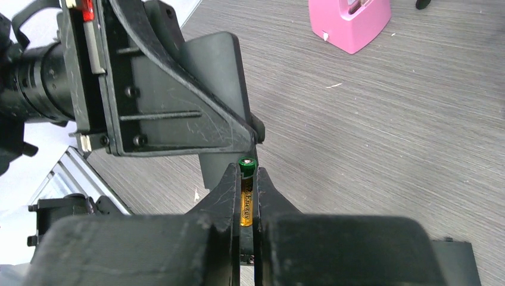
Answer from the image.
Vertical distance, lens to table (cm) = 36.9
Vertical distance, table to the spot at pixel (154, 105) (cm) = 26.7
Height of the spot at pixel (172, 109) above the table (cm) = 26.3
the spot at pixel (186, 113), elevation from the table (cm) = 26.2
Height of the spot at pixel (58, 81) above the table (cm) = 29.2
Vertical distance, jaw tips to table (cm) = 23.7
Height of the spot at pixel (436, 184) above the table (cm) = 0.0
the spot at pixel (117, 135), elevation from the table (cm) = 27.3
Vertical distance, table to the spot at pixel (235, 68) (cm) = 26.2
